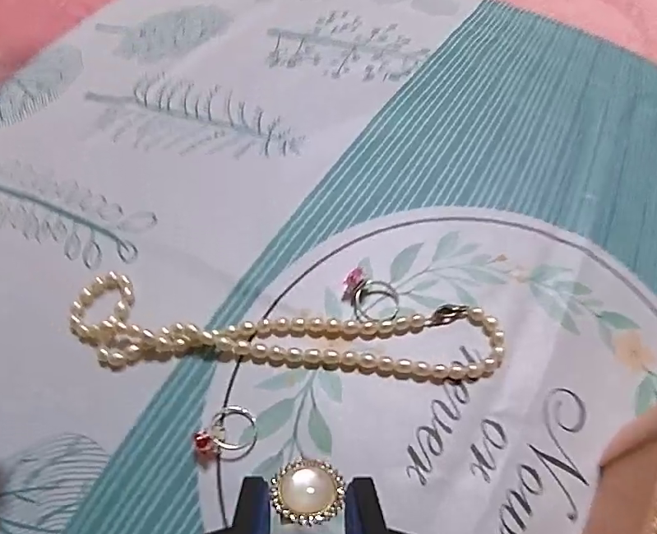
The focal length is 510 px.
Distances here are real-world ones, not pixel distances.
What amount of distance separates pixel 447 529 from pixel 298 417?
0.063 m

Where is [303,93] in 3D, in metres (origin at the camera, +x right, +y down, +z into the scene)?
(-0.013, -0.098, 0.270)

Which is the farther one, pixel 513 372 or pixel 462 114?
pixel 462 114

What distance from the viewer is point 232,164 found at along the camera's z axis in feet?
0.782

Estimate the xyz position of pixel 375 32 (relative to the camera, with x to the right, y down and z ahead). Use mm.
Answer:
(32, -159, 312)

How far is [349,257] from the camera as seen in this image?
203mm

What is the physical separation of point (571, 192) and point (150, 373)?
8.08 inches

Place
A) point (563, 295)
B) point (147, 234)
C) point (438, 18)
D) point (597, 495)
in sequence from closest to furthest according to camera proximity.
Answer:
point (597, 495)
point (563, 295)
point (147, 234)
point (438, 18)

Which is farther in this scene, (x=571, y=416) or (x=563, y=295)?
(x=563, y=295)

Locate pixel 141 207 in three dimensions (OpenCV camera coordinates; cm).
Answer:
(-8.8, -3.0, 22.6)

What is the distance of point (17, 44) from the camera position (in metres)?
0.679

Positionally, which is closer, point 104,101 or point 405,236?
point 405,236

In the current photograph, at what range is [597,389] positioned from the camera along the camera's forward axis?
0.548 feet

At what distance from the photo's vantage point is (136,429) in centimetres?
16.4

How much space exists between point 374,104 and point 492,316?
0.137m

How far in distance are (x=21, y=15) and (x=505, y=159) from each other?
0.937 metres

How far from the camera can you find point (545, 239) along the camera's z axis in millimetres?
208

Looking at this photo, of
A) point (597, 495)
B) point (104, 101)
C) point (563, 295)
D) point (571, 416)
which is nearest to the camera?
point (597, 495)

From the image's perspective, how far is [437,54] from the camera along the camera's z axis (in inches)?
11.58

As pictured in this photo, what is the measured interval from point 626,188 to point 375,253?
0.143 meters

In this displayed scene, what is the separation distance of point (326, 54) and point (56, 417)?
0.823 feet

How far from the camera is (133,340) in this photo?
0.604ft

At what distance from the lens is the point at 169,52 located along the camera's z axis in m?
0.313
